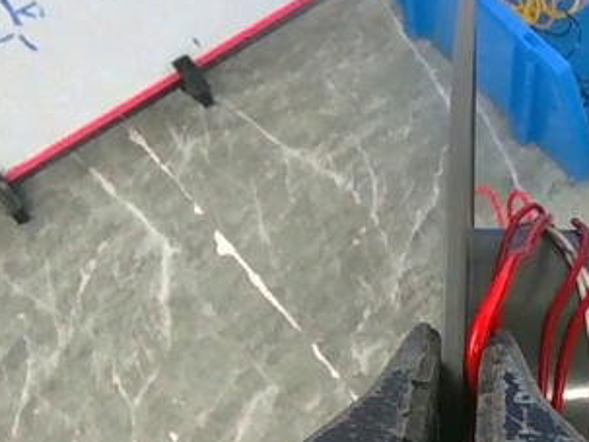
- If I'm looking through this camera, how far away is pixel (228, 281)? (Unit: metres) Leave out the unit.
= 0.603
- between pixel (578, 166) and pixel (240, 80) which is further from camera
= pixel (240, 80)
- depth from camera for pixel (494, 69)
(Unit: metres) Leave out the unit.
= 0.599
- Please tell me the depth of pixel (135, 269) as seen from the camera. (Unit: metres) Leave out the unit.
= 0.621
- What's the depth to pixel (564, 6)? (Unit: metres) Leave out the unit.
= 0.667
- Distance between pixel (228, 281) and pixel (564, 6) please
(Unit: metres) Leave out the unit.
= 0.348
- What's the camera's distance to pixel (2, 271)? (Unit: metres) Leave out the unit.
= 0.637
